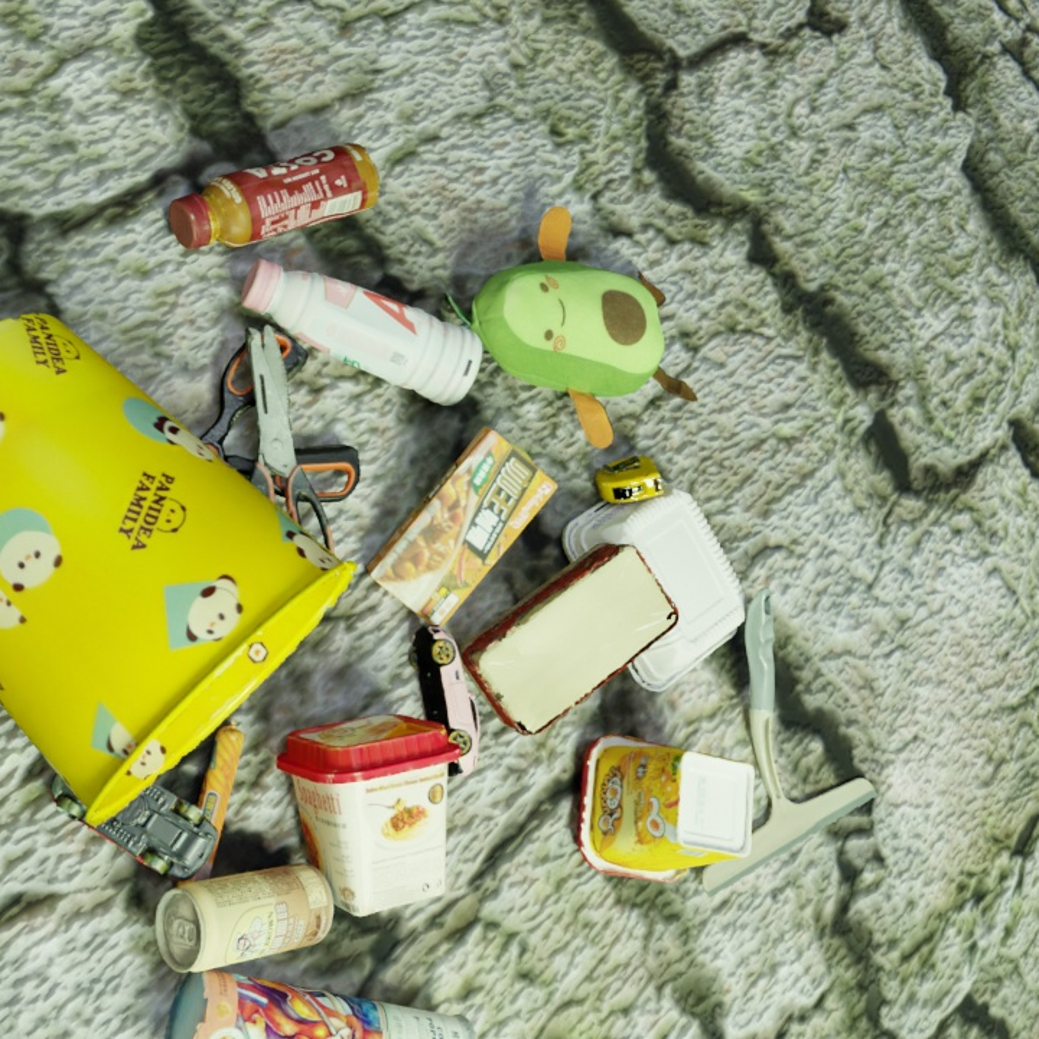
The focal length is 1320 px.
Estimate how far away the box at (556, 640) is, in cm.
107.9
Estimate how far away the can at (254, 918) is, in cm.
92.0
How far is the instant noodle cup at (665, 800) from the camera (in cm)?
109.3
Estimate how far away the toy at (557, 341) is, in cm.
118.0
